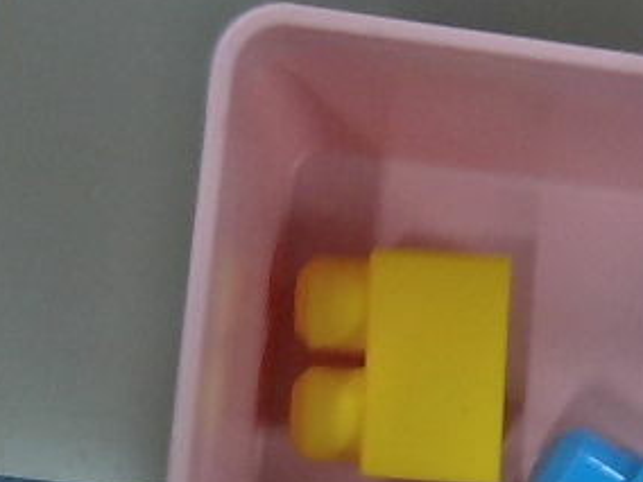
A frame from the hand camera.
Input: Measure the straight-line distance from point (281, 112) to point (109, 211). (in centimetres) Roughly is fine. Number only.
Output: 8
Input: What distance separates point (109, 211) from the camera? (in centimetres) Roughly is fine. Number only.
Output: 32
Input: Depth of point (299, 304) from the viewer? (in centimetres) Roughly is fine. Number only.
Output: 30
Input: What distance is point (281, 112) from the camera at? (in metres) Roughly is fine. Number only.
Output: 0.27
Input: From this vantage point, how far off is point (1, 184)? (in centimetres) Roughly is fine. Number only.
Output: 32
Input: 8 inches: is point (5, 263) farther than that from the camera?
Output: Yes
